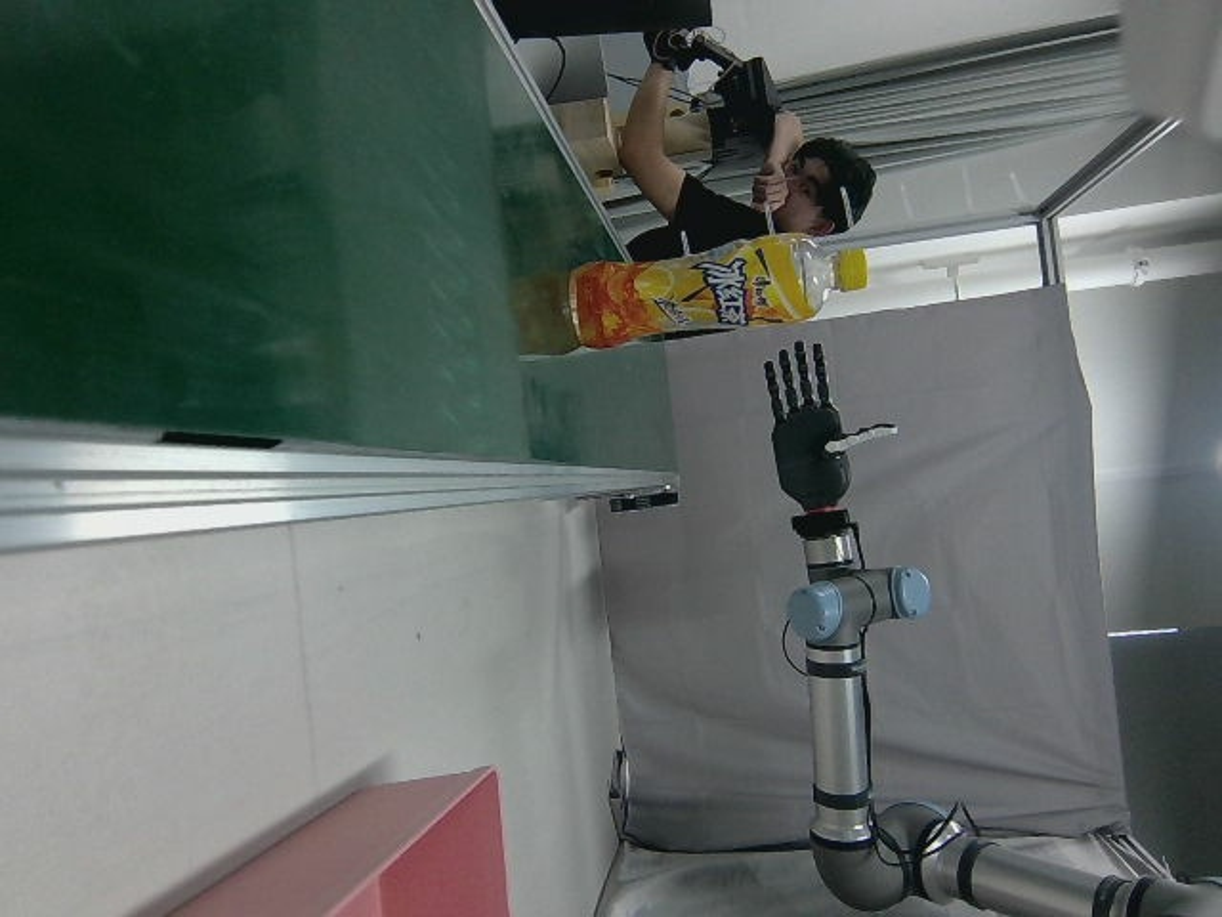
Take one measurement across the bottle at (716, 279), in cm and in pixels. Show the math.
True span ≈ 5.4 cm
Endpoints: (713, 250), (723, 326)
Span in the image = √((723 - 713)² + (326 - 250)²) = 77 px
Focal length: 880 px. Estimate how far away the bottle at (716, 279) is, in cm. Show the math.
Depth = focal length · true span / span in the image = 880 · 5.4 / 77 = 61.7 cm
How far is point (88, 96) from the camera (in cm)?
16.4
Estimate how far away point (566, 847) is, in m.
1.25
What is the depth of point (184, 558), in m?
0.50
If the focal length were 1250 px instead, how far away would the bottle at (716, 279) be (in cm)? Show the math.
Depth = focal length · true span / span in the image = 1250 · 5.4 / 77 = 87.7 cm
